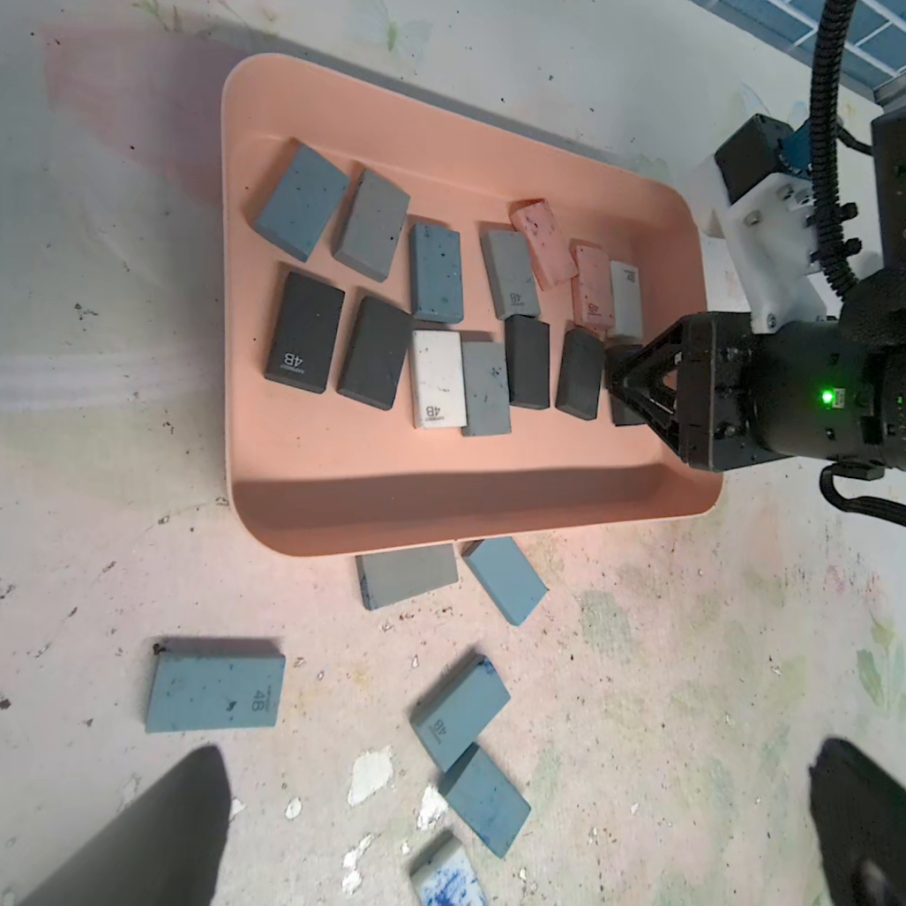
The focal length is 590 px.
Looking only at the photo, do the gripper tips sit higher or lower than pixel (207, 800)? higher
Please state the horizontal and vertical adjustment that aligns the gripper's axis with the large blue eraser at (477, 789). 1.9 centimeters to the left, 18.2 centimeters down
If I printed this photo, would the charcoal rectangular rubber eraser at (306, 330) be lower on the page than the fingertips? no
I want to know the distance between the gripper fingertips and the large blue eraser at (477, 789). 21.4 centimeters
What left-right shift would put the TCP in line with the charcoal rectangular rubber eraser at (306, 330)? 9.2 centimeters to the left
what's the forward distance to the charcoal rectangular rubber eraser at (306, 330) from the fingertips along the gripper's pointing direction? 18.1 centimeters
